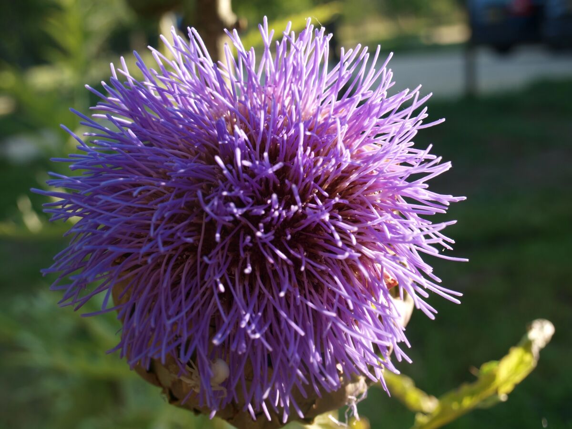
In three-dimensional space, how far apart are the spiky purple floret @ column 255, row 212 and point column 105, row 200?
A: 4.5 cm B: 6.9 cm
A
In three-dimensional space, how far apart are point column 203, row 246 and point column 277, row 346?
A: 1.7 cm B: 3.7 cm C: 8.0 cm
B
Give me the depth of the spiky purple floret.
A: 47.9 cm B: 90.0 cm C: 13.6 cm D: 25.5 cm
D
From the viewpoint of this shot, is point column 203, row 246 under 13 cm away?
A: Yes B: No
B
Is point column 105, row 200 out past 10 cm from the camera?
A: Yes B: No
A
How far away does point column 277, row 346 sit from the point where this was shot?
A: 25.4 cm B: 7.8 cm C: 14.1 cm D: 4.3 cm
A
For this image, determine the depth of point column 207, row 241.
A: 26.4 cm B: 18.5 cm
A
